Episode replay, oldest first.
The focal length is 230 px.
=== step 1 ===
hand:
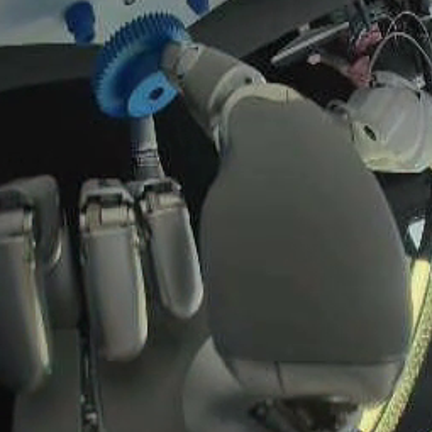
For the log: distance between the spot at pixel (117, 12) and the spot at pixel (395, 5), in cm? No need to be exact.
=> 70 cm
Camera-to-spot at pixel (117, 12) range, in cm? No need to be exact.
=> 15 cm
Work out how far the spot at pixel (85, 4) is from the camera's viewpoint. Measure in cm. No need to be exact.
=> 11 cm
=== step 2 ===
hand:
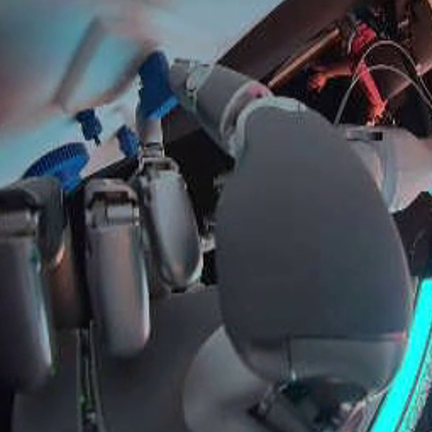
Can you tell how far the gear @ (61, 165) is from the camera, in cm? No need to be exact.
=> 15 cm
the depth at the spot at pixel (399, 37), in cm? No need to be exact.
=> 36 cm
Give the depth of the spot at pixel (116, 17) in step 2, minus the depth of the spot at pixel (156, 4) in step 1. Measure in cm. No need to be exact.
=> -9 cm
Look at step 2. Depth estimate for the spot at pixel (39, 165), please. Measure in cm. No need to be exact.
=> 14 cm
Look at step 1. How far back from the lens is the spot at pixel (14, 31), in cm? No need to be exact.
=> 9 cm
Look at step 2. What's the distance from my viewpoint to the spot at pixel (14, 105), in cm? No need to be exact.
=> 7 cm
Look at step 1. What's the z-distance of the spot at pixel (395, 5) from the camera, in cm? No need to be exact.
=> 39 cm
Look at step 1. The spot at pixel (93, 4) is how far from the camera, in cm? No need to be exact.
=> 12 cm
